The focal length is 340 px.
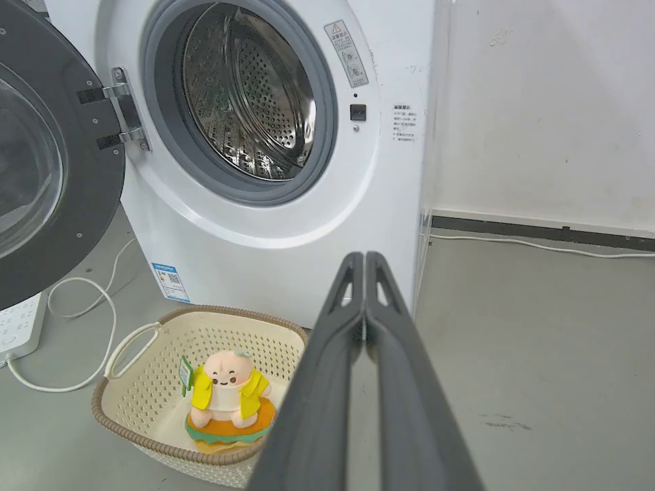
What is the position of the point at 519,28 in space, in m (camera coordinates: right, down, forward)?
(0.450, -0.511, 0.732)

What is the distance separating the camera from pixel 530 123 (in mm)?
827

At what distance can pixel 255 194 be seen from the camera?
0.607 metres

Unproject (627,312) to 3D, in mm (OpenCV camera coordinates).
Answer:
(699, 158, 711)

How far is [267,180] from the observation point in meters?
0.606

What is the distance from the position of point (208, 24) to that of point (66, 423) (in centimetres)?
76.3

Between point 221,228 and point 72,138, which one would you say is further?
point 221,228

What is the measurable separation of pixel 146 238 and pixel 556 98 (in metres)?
1.023

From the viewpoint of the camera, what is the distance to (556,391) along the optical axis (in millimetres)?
587

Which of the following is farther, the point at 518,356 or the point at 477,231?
the point at 477,231

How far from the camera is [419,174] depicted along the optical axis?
1.494ft

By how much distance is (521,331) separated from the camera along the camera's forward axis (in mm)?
709

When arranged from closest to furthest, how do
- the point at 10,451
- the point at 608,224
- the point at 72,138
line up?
the point at 72,138, the point at 10,451, the point at 608,224

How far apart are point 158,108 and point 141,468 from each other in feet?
1.950

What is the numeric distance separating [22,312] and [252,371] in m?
0.728

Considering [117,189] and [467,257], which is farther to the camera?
[467,257]

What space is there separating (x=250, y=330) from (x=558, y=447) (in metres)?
0.558

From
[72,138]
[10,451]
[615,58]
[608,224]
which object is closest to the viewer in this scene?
[72,138]

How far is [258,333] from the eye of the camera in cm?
62.4

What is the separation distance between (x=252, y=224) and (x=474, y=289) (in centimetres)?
57.6

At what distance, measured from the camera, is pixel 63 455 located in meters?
0.585

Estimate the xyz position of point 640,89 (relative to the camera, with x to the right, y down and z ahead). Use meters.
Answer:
(0.738, -0.370, 0.702)

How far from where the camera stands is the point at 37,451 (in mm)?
596
